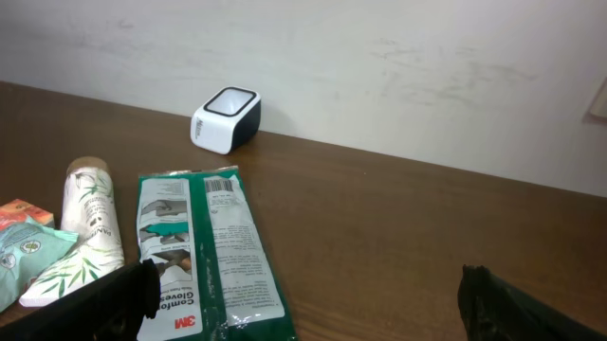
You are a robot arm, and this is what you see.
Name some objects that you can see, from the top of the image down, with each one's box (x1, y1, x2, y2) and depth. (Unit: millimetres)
- white and black device: [191, 87, 261, 154]; 529 mm
- white tube with leaves: [19, 157, 124, 307]; 319 mm
- green glove package: [137, 167, 297, 341]; 336 mm
- orange box: [0, 199, 54, 230]; 322 mm
- light blue snack packet: [0, 217, 79, 312]; 262 mm

